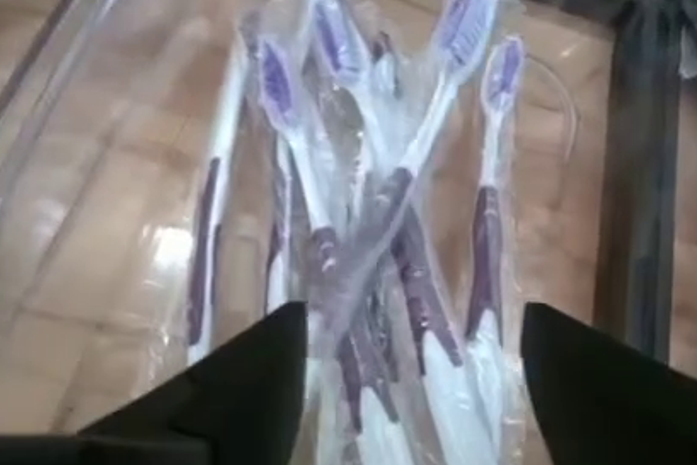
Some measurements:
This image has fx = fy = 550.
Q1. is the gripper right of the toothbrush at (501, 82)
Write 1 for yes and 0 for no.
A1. 0

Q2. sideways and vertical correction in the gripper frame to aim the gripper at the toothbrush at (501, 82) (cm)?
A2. Go 4.4 cm to the right and 3.4 cm up.

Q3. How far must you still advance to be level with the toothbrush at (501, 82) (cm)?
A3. Roughly 13.2 cm ahead of the tips.

